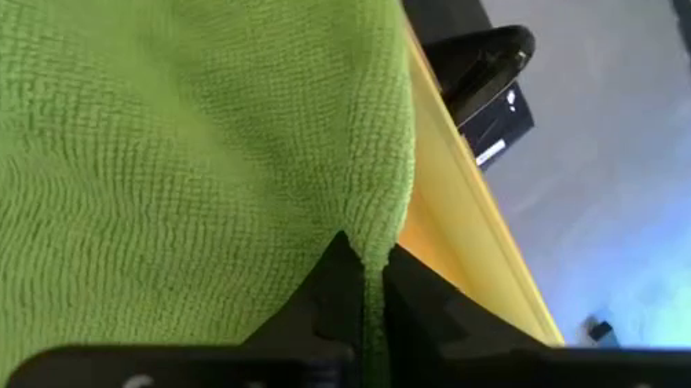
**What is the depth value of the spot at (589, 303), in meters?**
1.422

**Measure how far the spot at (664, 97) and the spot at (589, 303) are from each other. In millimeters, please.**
644

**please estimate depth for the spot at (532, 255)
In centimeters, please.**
130.5

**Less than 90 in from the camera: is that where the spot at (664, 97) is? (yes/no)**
yes

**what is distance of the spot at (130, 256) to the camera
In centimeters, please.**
12.8

